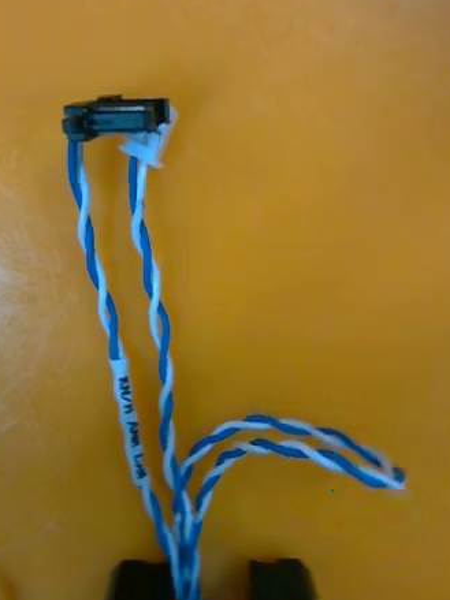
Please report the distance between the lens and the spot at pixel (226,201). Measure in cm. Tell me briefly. From the viewpoint of this photo, the spot at pixel (226,201) is 8 cm away.
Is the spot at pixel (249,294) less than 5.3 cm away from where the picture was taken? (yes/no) no
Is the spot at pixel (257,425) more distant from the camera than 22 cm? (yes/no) no
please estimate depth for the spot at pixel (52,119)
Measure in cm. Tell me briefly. The spot at pixel (52,119) lies at roughly 8 cm from the camera.
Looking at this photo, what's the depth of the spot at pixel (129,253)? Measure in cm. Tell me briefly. Measured from the camera, the spot at pixel (129,253) is 8 cm away.
